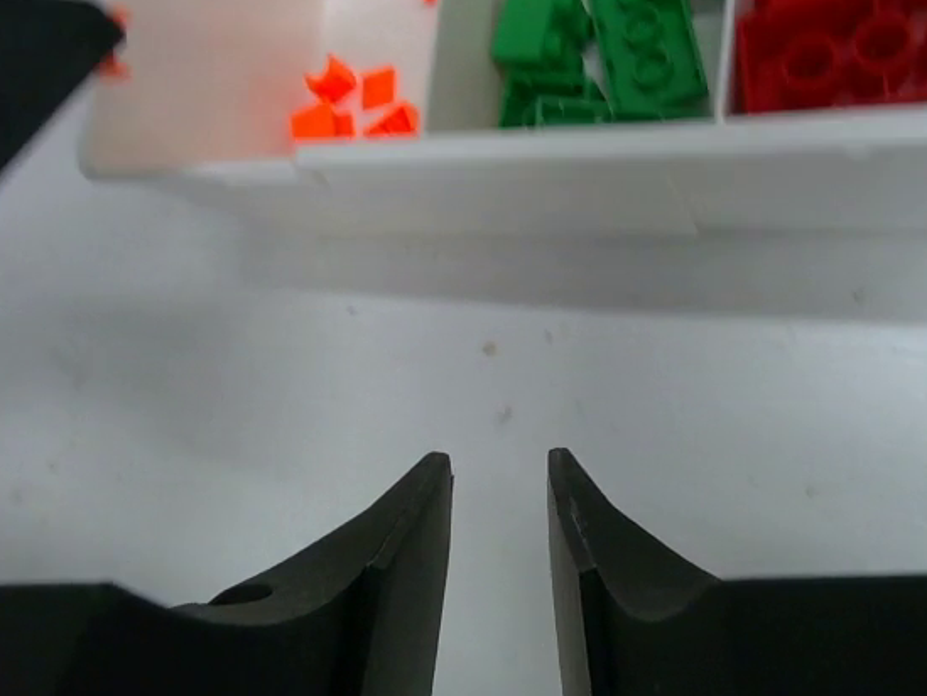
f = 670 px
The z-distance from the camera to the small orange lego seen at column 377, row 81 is 28.8 cm.
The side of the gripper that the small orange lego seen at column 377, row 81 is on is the left.
